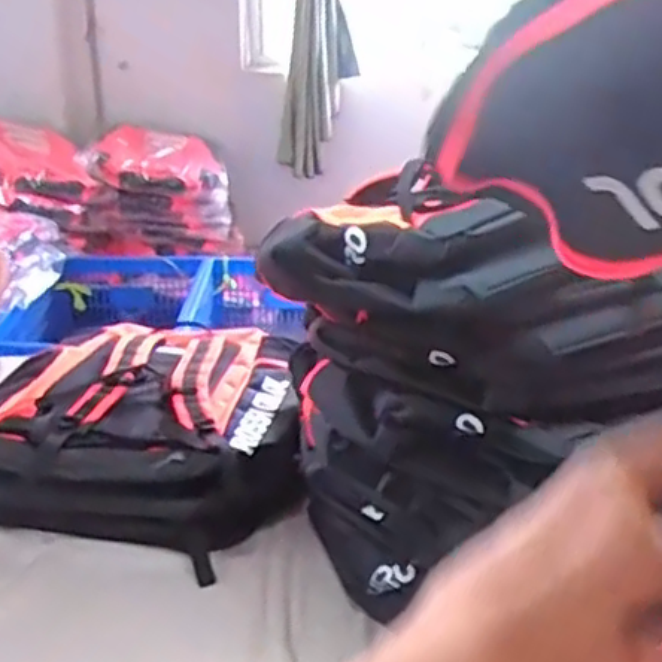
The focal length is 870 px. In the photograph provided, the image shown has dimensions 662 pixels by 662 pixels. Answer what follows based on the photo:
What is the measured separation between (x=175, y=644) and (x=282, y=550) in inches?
7.33

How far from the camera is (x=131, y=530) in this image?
3.954 feet

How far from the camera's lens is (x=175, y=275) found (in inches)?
111.40

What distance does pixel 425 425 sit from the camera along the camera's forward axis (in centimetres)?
100.9

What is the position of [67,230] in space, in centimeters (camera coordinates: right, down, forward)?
(-84.9, -32.4, 274.6)

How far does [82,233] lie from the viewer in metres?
2.813

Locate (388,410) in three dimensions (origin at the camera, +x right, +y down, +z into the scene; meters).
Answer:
(0.066, 0.092, 1.018)

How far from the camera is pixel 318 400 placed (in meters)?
1.144

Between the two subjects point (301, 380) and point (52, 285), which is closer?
point (301, 380)

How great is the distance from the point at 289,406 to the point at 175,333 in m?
0.322

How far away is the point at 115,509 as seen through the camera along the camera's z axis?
117.9cm

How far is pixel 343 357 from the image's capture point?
3.663 feet

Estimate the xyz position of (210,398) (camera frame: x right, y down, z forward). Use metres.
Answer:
(-0.184, 0.104, 1.327)

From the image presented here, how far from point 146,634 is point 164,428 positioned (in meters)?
0.269

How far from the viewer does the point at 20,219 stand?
2683 millimetres

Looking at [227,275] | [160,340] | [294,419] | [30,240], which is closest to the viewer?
[294,419]

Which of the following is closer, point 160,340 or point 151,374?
point 151,374

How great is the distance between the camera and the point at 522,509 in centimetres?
30.3

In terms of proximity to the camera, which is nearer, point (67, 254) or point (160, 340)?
point (160, 340)

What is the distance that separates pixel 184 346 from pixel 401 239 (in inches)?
30.44

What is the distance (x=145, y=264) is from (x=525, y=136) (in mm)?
2278

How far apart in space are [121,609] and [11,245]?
162.6 centimetres

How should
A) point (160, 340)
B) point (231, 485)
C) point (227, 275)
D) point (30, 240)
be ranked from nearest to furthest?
point (231, 485)
point (160, 340)
point (30, 240)
point (227, 275)
